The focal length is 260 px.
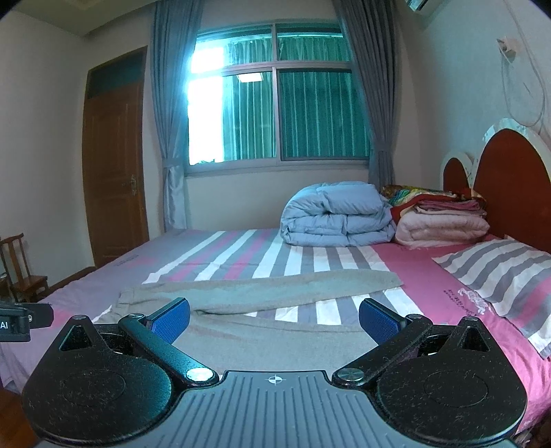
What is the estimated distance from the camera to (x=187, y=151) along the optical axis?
208.7cm

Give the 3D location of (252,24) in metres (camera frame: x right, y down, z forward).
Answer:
(-0.231, -1.997, 1.734)

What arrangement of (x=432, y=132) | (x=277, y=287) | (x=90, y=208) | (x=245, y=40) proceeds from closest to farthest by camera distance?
(x=277, y=287), (x=432, y=132), (x=245, y=40), (x=90, y=208)

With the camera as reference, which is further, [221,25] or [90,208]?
[90,208]

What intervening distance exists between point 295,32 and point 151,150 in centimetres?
174.5

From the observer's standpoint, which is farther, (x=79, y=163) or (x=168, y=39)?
(x=79, y=163)

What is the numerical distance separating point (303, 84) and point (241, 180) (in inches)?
40.06

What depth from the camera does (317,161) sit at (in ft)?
6.530

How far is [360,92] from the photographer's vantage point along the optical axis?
1747mm

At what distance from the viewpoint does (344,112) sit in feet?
6.457

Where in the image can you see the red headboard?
(509,192)

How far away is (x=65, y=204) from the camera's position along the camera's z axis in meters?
1.869

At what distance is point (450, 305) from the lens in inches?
23.15

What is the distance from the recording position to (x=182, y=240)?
146.7 centimetres

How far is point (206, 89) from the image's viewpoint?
1993 millimetres

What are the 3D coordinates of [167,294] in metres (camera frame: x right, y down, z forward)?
(-0.355, 0.170, 0.768)

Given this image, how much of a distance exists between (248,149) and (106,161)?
4.741ft

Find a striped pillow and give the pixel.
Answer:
(499, 275)

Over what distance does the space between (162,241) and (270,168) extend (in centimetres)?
104.0
